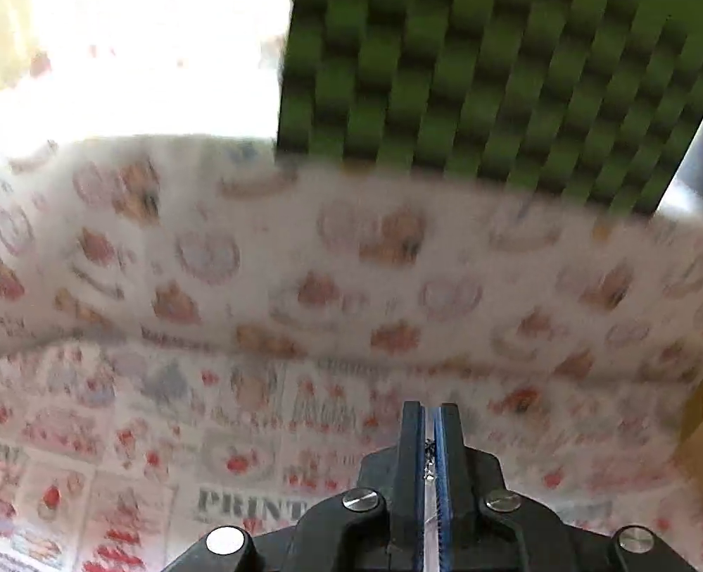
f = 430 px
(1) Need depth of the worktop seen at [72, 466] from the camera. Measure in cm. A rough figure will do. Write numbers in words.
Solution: Nineteen centimetres.
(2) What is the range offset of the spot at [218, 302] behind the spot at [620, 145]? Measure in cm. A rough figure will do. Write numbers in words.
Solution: Nine centimetres.
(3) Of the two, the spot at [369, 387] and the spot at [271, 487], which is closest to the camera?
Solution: The spot at [271, 487].
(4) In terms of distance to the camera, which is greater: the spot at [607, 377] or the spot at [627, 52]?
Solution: The spot at [607, 377].
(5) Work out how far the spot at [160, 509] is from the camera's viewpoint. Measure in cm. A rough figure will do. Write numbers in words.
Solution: Eighteen centimetres.
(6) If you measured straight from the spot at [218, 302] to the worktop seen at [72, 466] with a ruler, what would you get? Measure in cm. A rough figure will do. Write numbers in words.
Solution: Thirteen centimetres.
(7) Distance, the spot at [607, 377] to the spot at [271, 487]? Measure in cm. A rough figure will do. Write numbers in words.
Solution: Twenty-five centimetres.
